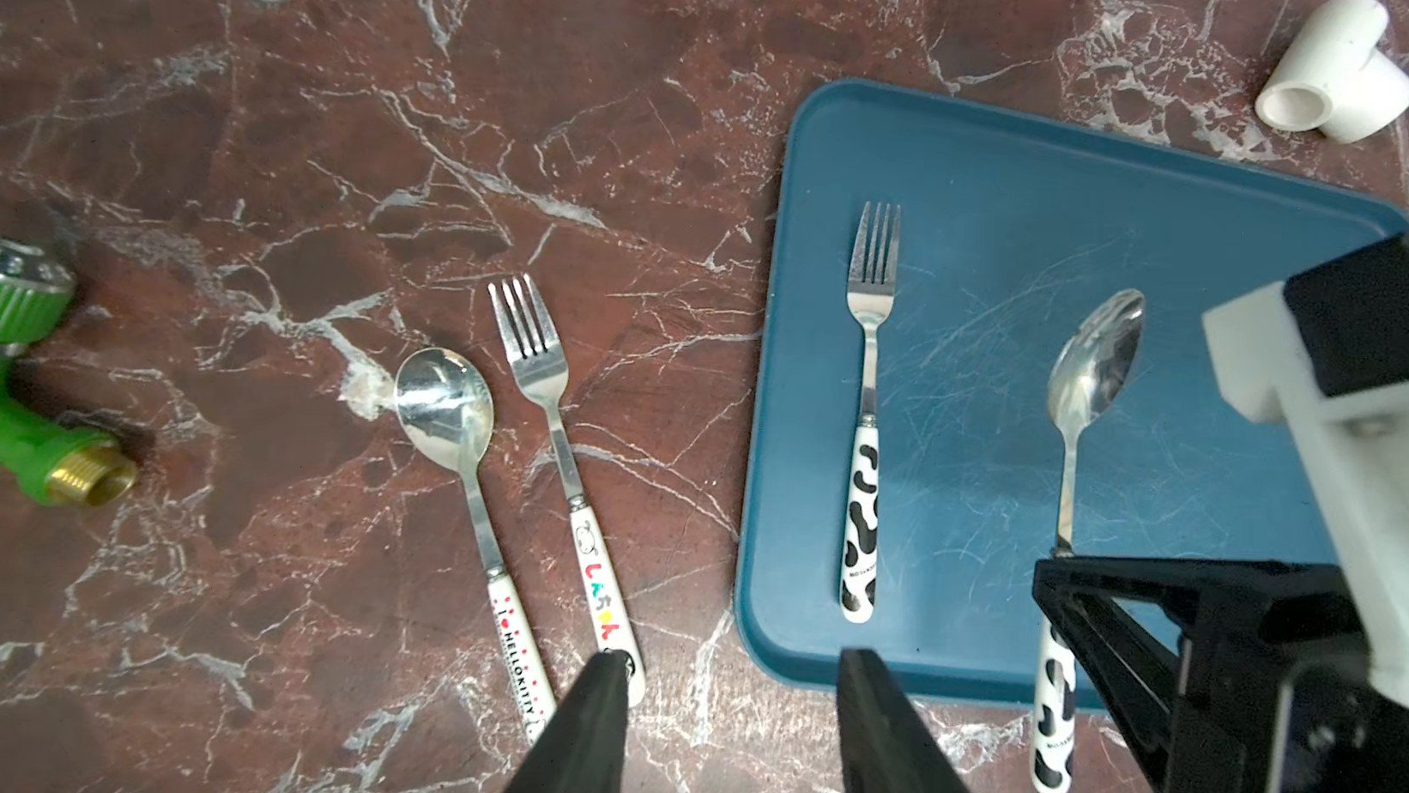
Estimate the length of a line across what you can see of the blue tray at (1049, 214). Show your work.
True span ≈ 27.6 cm
Opposite edges: (995, 701), (1107, 134)
Apparent span = √((1107 - 995)² + (701 - 134)²) = 578 px
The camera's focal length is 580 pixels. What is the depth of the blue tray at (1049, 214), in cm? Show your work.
Depth = focal length · true span / apparent span = 580 · 27.6 / 578 = 27.7 cm
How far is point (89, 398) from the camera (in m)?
0.235
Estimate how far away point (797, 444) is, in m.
0.272
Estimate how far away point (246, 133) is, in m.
0.253
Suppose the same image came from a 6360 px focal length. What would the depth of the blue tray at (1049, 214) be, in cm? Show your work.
Depth = focal length · true span / apparent span = 6360 · 27.6 / 578 = 303.7 cm
